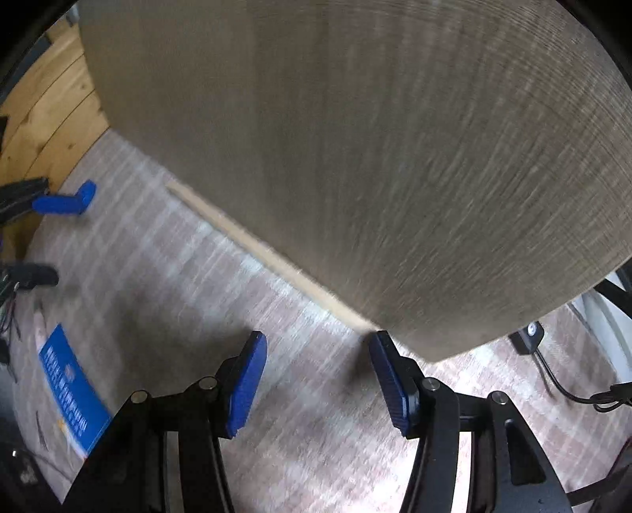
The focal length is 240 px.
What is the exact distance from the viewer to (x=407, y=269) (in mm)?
80

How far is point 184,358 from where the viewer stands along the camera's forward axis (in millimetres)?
140

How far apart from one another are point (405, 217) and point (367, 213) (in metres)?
0.01

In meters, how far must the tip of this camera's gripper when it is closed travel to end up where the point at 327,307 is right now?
0.02

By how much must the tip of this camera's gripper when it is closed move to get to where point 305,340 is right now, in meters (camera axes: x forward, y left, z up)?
(0.009, 0.007, -0.004)

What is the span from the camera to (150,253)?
170 millimetres

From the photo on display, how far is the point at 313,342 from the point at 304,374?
2.0 centimetres

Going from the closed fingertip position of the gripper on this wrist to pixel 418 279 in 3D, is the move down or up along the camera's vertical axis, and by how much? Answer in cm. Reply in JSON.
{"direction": "up", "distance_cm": 3.4}

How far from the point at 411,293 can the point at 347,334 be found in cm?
6.0

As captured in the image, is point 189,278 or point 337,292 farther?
point 189,278

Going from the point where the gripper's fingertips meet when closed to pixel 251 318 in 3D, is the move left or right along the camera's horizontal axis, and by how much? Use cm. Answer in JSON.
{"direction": "left", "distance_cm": 4.1}

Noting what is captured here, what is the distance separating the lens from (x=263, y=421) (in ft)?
0.41

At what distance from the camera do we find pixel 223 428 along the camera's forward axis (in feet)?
0.20

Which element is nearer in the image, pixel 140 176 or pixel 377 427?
pixel 377 427

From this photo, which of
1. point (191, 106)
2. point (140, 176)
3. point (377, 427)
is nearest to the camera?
point (191, 106)

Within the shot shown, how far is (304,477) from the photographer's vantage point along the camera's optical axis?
11.0 centimetres

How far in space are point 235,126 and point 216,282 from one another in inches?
4.16

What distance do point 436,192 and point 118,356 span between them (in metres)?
0.23

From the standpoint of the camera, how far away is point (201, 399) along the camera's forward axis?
67 millimetres

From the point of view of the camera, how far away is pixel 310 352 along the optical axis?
13.6 centimetres

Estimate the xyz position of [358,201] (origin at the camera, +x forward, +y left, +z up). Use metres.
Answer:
(0.072, -0.013, 0.022)

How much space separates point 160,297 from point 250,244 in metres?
0.08

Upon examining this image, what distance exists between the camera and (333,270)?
0.12 metres

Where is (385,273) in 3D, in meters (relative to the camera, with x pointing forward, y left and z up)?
(0.091, -0.027, -0.001)

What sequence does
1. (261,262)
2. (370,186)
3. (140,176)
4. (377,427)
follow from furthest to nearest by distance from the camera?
(140,176) → (261,262) → (377,427) → (370,186)

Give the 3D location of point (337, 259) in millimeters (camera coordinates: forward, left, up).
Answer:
(110, -10, 6)

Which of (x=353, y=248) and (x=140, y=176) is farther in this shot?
(x=140, y=176)
